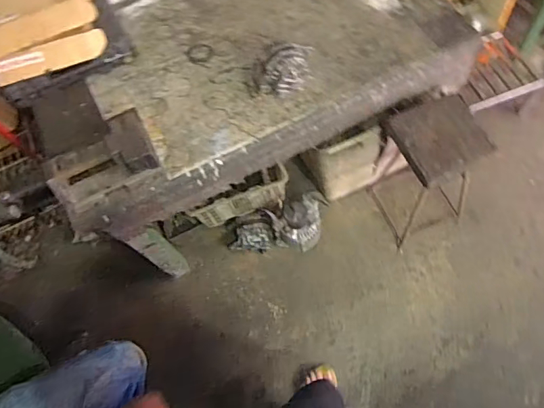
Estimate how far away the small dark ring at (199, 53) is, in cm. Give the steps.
Edges: (184, 53), (214, 53)
True span ≈ 9.0 cm
Span in pixels = 214 − 184 = 30 px
Focal length ≈ 450 px
Distance from the camera = focal length × true span ÷ span in pixels = 450 × 9.0 ÷ 30 = 135.0 cm
